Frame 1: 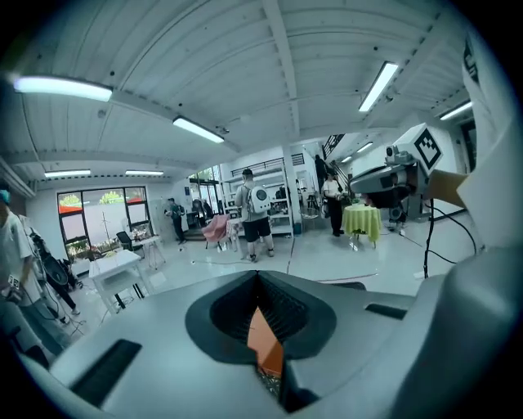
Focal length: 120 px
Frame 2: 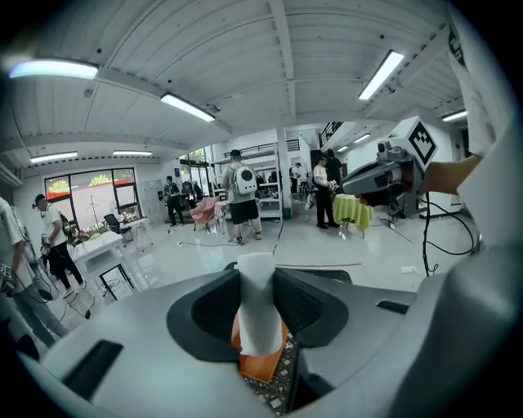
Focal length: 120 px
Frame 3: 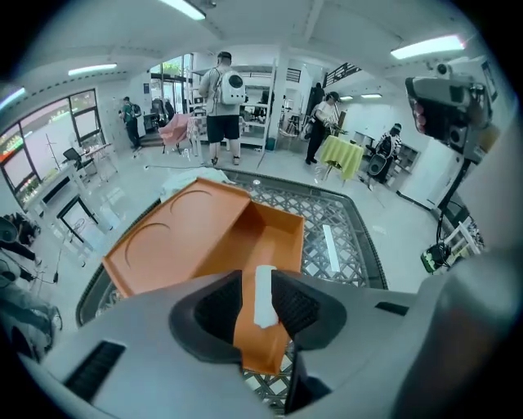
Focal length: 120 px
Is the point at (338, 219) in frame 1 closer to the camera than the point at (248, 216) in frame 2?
No.
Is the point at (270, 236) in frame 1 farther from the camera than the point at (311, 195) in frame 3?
Yes.
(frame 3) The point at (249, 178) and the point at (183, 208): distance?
0.28 metres.
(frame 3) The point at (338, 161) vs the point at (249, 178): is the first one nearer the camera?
No.
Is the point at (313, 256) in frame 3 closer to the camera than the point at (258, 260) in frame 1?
Yes.
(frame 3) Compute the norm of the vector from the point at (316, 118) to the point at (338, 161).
1.05 metres.
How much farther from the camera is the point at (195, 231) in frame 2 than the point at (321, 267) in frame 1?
1.49 metres.
